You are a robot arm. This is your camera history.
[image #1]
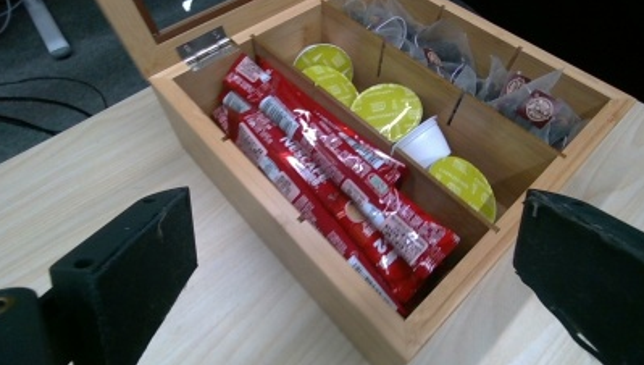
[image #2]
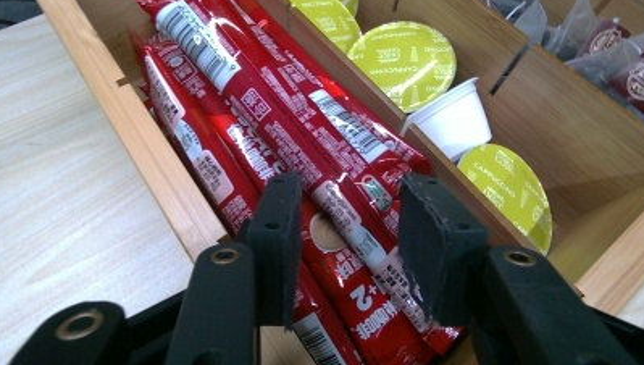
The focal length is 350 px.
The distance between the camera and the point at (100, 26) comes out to 16.9 centimeters.
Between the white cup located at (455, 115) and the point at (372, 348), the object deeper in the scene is the white cup located at (455, 115).
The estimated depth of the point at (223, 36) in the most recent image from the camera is 13.3 centimeters.
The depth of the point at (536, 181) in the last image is 15.2 centimeters.
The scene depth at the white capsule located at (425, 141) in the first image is 23.5 centimeters.
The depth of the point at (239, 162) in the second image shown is 11.6 centimeters.
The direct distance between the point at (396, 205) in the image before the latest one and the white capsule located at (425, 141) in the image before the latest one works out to 7.2 centimeters.
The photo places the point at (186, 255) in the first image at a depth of 9.0 centimeters.
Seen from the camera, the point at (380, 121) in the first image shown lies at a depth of 25.7 centimeters.
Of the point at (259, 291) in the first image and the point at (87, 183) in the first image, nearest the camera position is the point at (259, 291) in the first image.
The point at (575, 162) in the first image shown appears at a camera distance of 19.9 centimeters.
